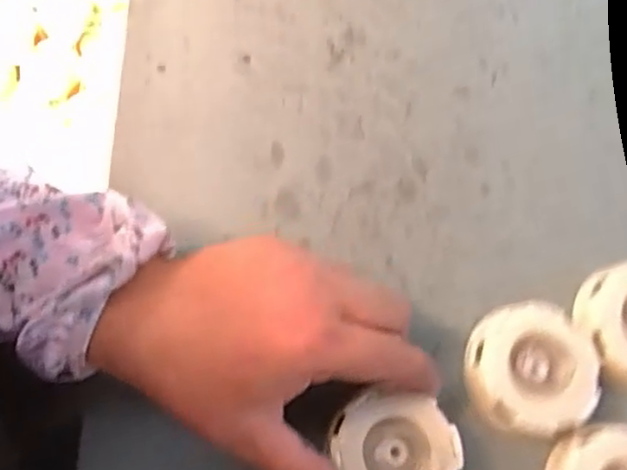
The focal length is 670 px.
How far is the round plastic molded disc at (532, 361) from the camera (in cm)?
33.7
